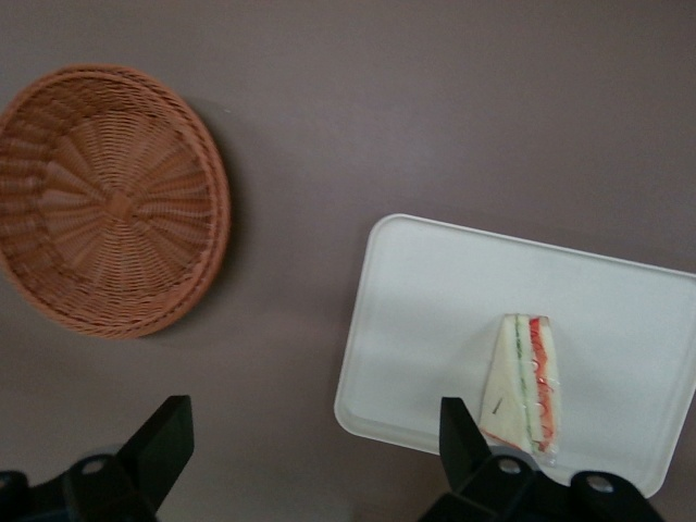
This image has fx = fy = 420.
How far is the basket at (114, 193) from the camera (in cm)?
44.3
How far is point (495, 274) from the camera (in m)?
0.47
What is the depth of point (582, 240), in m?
0.45
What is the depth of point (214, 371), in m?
0.52
